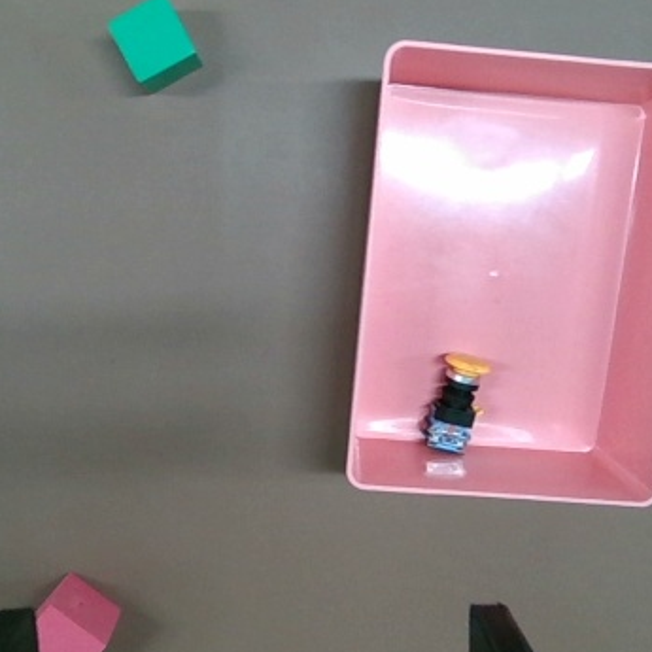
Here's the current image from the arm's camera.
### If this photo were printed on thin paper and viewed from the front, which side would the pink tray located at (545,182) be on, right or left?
right

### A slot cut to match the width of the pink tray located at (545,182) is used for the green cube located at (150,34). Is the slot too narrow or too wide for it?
too wide

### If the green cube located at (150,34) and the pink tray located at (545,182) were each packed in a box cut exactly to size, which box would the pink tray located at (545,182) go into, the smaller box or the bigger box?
the bigger box

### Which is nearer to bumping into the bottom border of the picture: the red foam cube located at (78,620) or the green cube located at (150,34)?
the red foam cube

